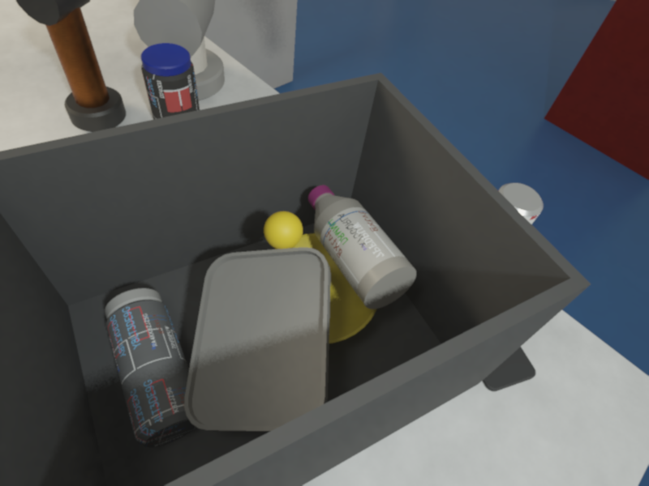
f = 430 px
What is the distance between the camera and the bottle located at (360, 249)?

around 440 mm

The bottle located at (360, 249) to the ball located at (283, 230), how far?

around 80 mm

State how much farther from the camera pixel (364, 55) is than the ball located at (283, 230).

around 2158 mm

what is distance of pixel (337, 459) to the camera

around 396 mm

Which has more distance from the camera: the jar located at (149, 366) or pixel (498, 382)?

pixel (498, 382)

